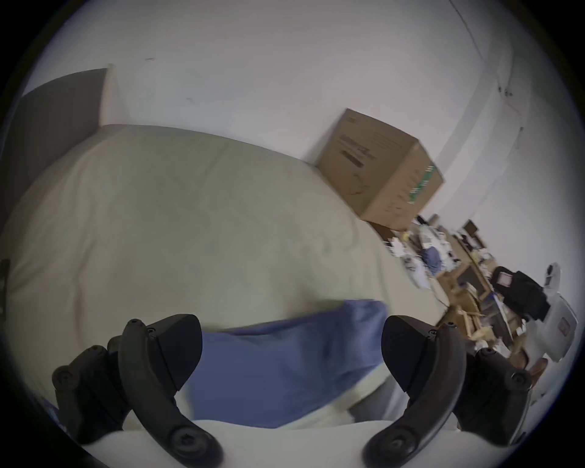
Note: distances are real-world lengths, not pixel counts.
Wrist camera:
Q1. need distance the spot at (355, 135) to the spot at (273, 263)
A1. 36.7 in

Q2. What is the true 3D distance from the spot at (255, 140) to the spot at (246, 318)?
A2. 40.0 in

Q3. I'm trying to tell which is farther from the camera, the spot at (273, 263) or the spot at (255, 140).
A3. the spot at (255, 140)

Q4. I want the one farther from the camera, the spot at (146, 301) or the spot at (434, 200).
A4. the spot at (434, 200)

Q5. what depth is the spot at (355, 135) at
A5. 35.0 in

